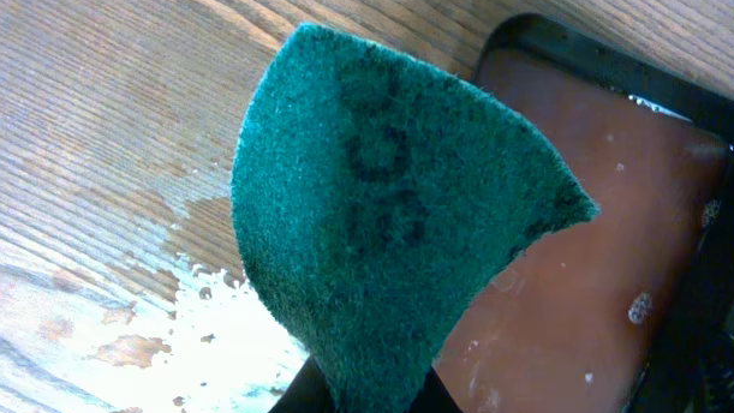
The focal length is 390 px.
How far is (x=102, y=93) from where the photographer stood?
23.2 cm

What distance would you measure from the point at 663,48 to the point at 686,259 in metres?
0.138

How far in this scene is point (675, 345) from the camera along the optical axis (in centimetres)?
25.3

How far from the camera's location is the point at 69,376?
9.66 inches

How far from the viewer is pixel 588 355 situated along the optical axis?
0.257 metres

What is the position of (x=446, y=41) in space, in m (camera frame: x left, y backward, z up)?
(-0.049, -0.240, 0.101)

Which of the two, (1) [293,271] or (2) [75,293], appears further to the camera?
(2) [75,293]

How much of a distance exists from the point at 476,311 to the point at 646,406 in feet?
0.440

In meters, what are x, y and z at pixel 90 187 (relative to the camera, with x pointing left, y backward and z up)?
(0.169, -0.236, 0.011)

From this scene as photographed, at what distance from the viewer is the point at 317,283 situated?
67mm

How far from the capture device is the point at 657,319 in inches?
10.13

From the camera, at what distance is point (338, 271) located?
66 millimetres

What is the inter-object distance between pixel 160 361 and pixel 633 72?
35.3 cm

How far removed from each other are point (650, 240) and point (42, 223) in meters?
0.386

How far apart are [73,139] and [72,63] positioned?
0.045 m

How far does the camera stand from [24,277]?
0.783ft

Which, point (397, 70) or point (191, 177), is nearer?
point (397, 70)

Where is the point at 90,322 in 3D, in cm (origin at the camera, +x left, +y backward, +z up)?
(17.4, -24.3, -7.3)

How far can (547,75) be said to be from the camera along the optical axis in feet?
0.797

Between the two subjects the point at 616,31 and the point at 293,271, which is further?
the point at 616,31

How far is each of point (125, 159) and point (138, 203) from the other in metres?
0.028
